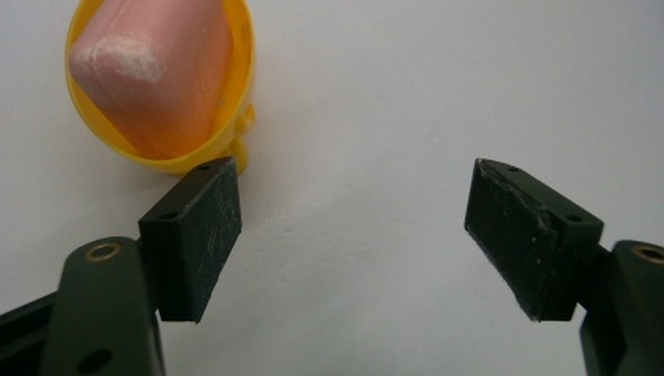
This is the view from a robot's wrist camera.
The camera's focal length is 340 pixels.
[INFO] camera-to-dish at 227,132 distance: 13 centimetres.
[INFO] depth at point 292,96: 21 centimetres.
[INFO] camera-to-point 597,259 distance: 7 centimetres.
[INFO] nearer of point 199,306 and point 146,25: Point 199,306.
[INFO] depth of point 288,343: 14 centimetres.
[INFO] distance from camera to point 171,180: 17 centimetres.
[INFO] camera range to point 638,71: 28 centimetres.
